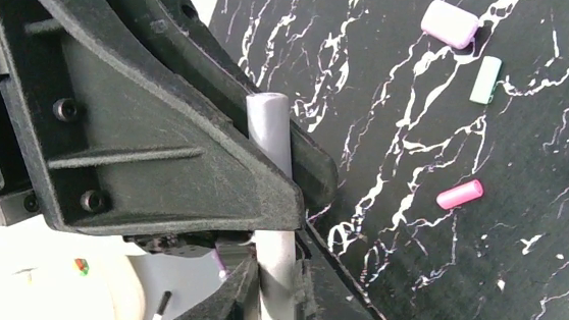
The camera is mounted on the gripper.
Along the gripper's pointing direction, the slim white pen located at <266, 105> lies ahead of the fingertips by 20 mm.
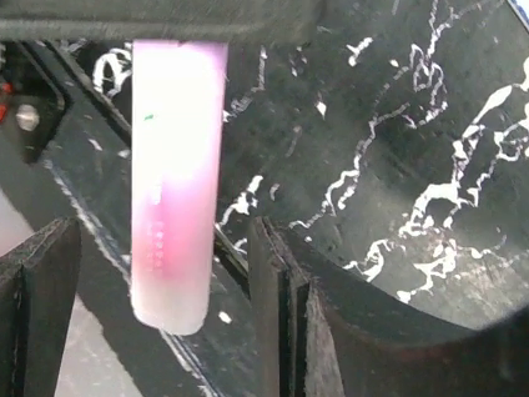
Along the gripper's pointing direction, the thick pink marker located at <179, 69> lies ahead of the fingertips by 15 mm.
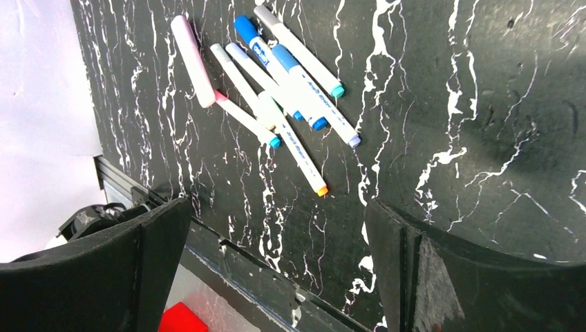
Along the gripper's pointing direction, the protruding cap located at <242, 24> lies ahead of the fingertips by 219 mm.
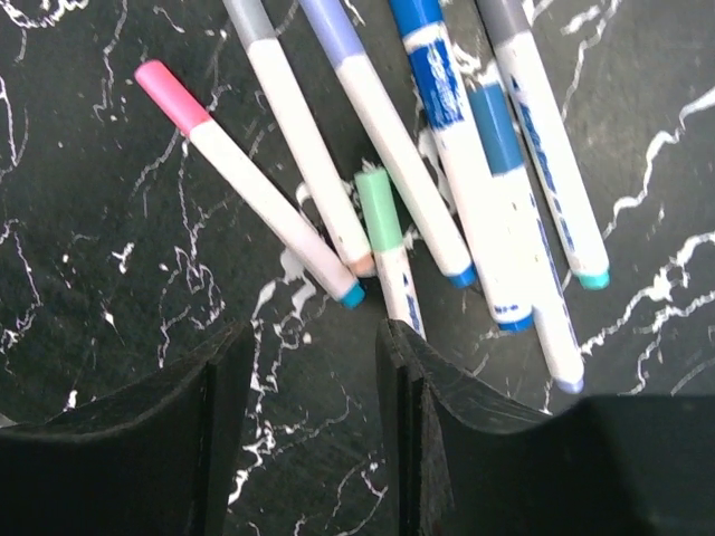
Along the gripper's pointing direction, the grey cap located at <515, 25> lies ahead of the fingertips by 77 mm.
